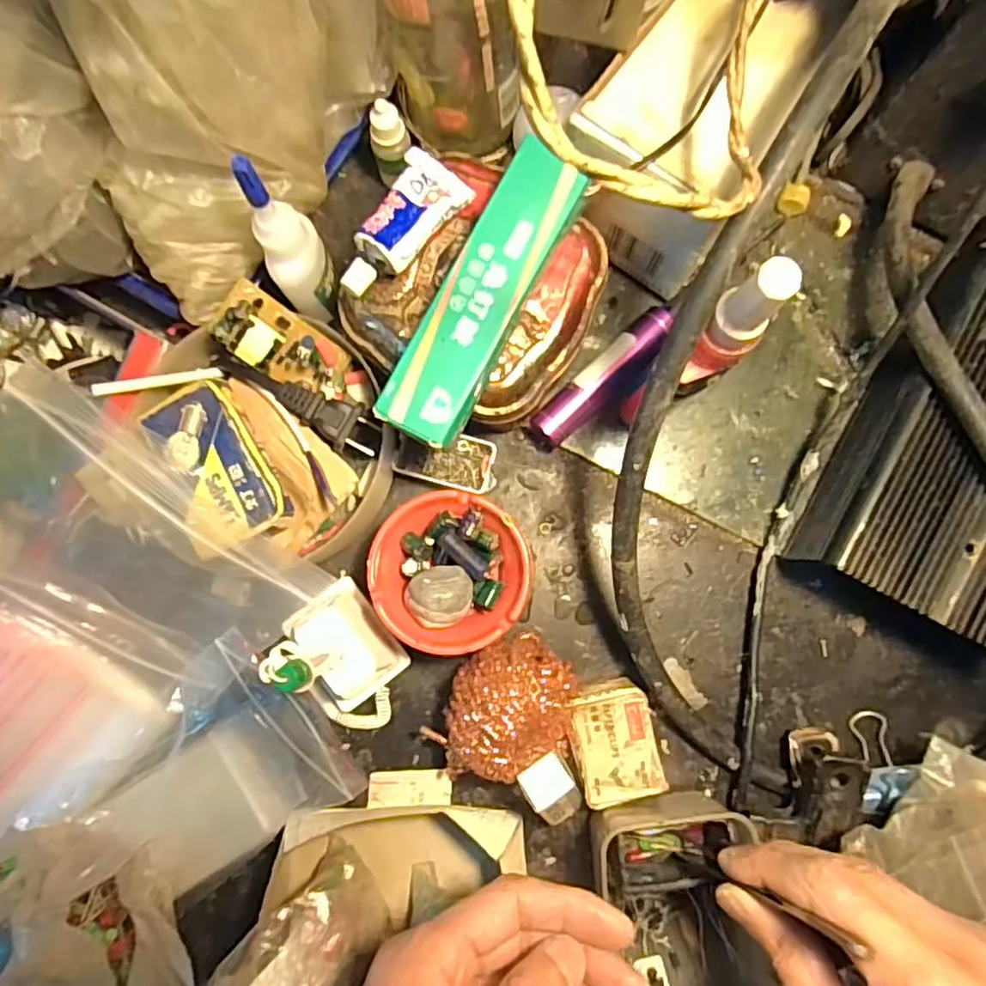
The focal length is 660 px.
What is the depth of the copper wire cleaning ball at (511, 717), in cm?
32.6
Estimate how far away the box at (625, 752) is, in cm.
34.4
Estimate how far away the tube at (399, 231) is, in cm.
30.8
